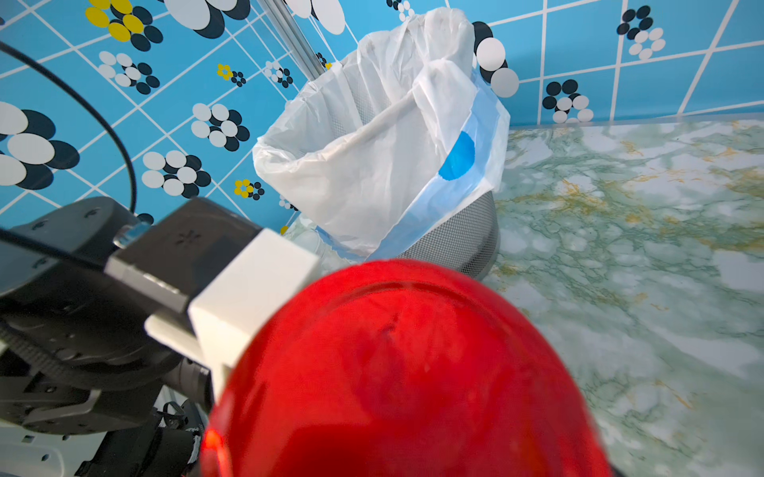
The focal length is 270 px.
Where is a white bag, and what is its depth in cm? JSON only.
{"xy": [351, 154], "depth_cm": 19.6}
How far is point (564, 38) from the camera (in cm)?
42.5
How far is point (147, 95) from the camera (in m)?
0.536
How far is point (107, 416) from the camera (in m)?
0.157
